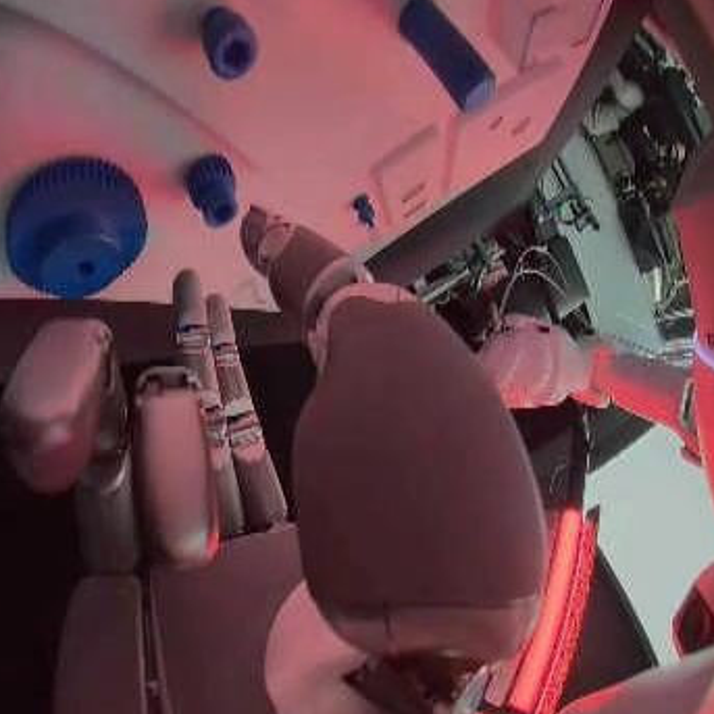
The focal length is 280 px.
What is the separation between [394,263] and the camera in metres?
0.45

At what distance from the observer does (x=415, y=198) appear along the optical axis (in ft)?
0.81

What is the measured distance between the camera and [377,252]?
0.36m

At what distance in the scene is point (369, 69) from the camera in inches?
3.78

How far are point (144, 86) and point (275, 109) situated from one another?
0.05 m

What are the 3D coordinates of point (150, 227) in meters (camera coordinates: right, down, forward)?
(-0.100, -0.054, 0.109)

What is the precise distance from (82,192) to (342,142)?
12.6 cm

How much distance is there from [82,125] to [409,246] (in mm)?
405

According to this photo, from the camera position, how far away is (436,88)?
131mm

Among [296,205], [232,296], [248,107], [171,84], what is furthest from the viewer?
[232,296]

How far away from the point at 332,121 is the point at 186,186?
7.3cm

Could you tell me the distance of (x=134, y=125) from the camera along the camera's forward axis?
0.06 metres

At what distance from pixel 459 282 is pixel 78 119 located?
1.67m

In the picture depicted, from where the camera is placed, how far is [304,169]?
143mm

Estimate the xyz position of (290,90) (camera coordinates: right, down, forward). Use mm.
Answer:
(-21, -82, 87)

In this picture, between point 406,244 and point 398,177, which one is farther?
point 406,244

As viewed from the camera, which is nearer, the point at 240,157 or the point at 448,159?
the point at 240,157

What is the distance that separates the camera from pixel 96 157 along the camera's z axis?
61 mm

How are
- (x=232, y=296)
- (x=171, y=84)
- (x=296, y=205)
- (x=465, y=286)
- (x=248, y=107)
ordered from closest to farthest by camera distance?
1. (x=171, y=84)
2. (x=248, y=107)
3. (x=296, y=205)
4. (x=232, y=296)
5. (x=465, y=286)

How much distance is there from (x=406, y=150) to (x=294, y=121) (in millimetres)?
100

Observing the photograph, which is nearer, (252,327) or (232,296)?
(232,296)

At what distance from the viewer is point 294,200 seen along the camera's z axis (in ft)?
0.55

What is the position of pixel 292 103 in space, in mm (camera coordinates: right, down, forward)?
(-22, -82, 93)
